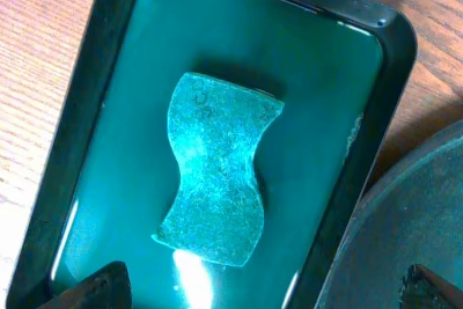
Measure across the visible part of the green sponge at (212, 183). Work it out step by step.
Real size ≈ 11.4 cm
Opposite edges: (201, 257), (229, 83)
Size in pixels = sqrt((229 - 201)^2 + (257 - 83)^2) = 176 px
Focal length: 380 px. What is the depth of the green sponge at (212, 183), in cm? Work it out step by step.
Depth = focal length * real size / size in pixels = 380 * 11.4 / 176 = 24.6 cm
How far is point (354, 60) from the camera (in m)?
0.26
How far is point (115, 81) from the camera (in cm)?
25.6
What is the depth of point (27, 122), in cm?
26.1
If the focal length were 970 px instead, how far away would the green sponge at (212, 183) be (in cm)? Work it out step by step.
Depth = focal length * real size / size in pixels = 970 * 11.4 / 176 = 62.8 cm
